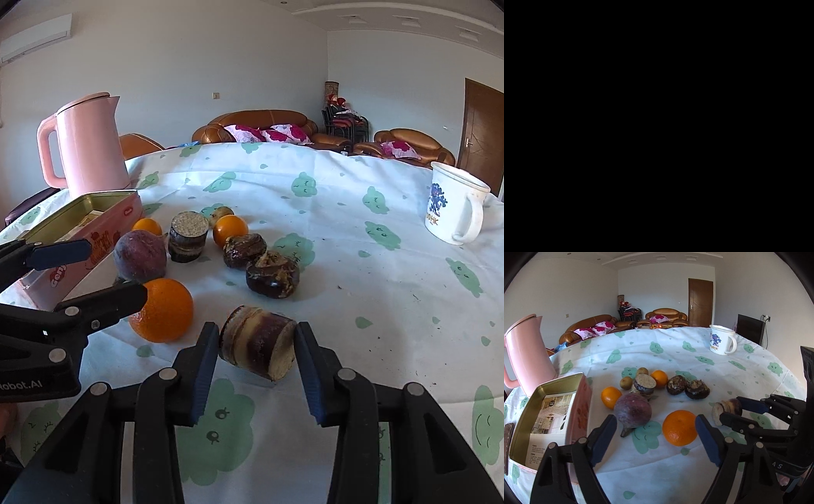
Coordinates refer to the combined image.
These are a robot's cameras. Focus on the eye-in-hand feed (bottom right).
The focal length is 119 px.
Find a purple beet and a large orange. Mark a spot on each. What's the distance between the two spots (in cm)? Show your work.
Purple beet: pixel (633, 410), depth ~ 13.6 cm
Large orange: pixel (680, 427), depth ~ 12.3 cm
Difference across the image ~ 5.6 cm
Depth difference = 13.6 - 12.3 = 1.3 cm
Distance = sqrt(difference across the image**2 + depth difference**2) = sqrt(5.6**2 + 1.3**2) = 5.7 cm
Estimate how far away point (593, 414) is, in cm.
18.1
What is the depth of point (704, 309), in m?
3.30
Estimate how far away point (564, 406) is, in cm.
18.9
